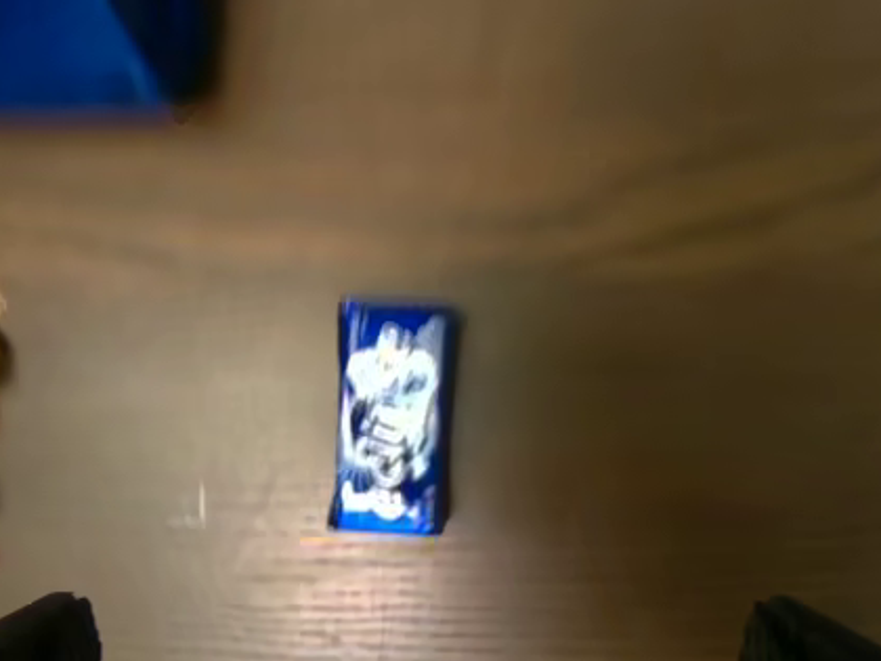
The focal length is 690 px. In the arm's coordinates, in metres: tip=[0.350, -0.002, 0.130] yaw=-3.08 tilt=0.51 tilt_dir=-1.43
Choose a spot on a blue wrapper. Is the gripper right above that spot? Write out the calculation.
Blue wrapper: pixel (389, 416)
Going straight down, the gripper lands at: (451, 480)
Error right in the picture ~ -0.021 m
Error up in the picture ~ 0.022 m
Picture right, in the arm's axes = (cos(yaw), sin(yaw)) = (cos(-3.08), sin(-3.08)) = (-0.998, -0.062)
Picture up, in the arm's axes = (-sin(yaw), cos(yaw)) = (0.062, -0.998)
Move = error right * picture right + error up * picture up = -0.021 * (-0.998, -0.062) + 0.022 * (0.062, -0.998) = (0.022, -0.021) m
Target = tip + move = (0.350, -0.002) + (0.022, -0.021) = (0.372, -0.023) m
Distance to move = sqrt(0.022**2 + (-0.021)**2) = 0.030 m
Lined up (within 0.02 m)? 0.030 >= 0.02, so no
